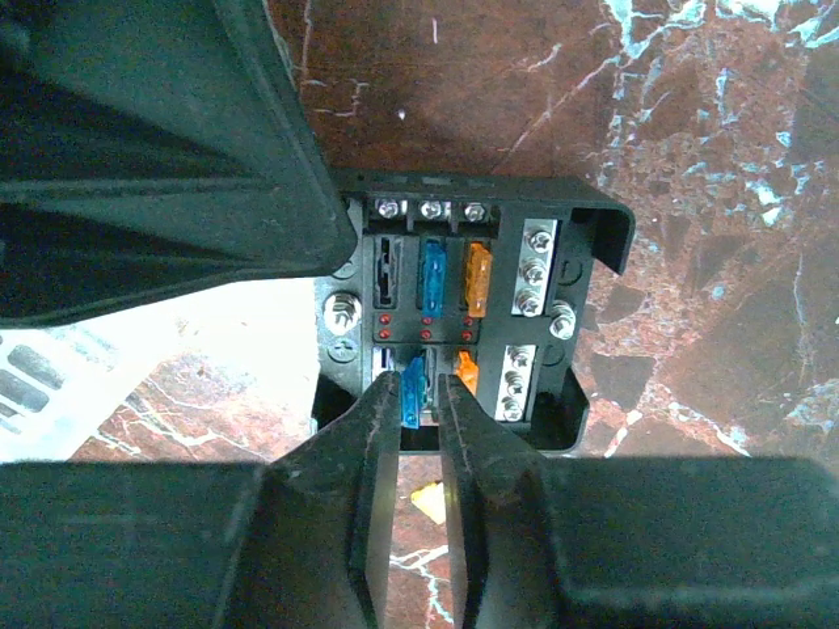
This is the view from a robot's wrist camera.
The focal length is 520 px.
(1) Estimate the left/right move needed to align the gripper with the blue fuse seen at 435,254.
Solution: From here, 0.009 m to the right.
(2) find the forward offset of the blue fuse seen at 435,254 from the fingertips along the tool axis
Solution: 0.020 m from the fingertips.
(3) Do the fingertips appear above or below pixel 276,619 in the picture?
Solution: The fingertips appear above pixel 276,619 in the picture.
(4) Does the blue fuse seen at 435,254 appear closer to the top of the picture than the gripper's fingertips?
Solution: Yes.
